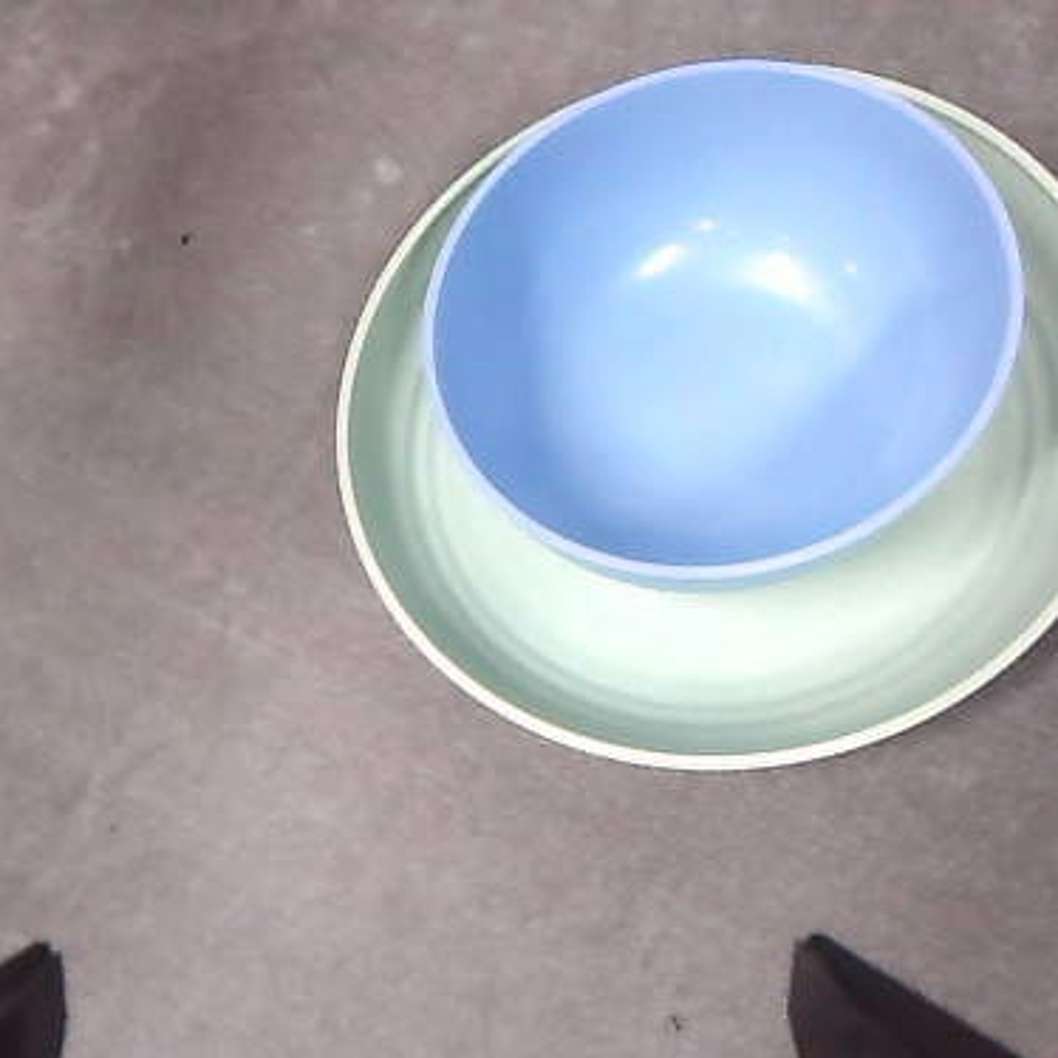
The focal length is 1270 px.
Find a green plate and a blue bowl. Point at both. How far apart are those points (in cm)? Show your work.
Green plate: pixel (745, 660), depth ≈ 33.0 cm
Blue bowl: pixel (722, 315), depth ≈ 36.5 cm
Gap across the image ≈ 9.9 cm
Depth gap = 36.5 - 33.0 = 3.5 cm
Straight-line distance = √(gap across the image² + depth gap²) = √(9.9² + 3.5²) = 10.5 cm
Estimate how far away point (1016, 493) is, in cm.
32.7
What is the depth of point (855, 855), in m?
0.31
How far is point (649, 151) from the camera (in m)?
0.34
